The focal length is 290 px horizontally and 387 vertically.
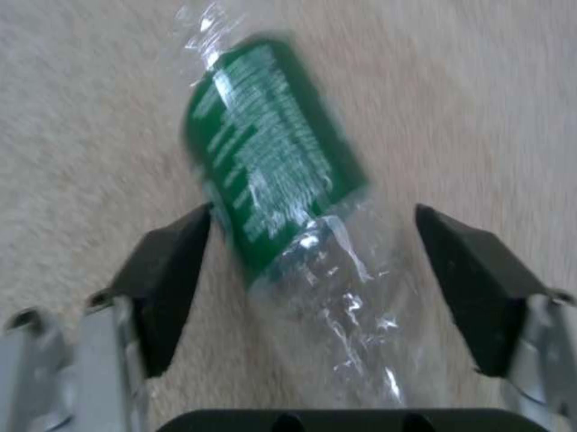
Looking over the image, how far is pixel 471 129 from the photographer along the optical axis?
16.9 cm

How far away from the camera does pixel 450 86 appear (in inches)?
6.90

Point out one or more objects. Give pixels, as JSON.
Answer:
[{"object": "bottle", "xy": [277, 180]}]

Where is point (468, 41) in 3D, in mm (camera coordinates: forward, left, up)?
(183, -112, 83)

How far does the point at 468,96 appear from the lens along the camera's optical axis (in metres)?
0.174

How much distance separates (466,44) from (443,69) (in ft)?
0.073

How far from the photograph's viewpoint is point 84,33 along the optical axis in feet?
0.540

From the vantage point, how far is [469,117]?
171mm

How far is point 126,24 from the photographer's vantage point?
0.551 feet

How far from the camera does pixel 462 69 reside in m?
0.178

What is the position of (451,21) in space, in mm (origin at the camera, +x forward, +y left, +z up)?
(184, -102, 93)

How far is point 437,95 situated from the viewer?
0.569ft

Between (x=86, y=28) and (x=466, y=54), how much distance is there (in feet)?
0.736
